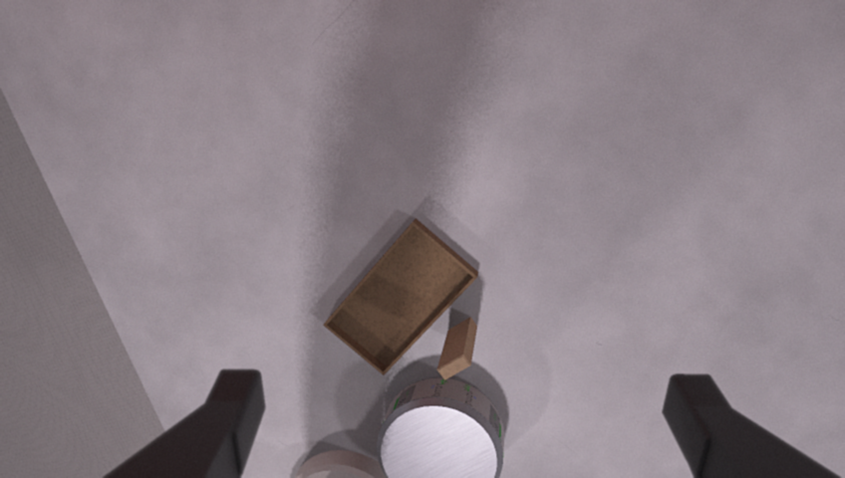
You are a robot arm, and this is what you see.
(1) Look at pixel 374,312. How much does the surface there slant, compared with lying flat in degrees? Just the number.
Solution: 0
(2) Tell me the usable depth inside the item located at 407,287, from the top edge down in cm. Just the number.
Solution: 0.9
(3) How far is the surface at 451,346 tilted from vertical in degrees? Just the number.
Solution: 0
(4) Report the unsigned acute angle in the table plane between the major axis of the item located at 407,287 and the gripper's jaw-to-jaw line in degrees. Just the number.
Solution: 51
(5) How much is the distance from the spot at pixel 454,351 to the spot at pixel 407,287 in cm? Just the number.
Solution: 6.1
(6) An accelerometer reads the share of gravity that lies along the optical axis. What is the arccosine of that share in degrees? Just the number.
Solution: 18
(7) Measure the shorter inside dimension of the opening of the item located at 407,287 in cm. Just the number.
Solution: 5.1
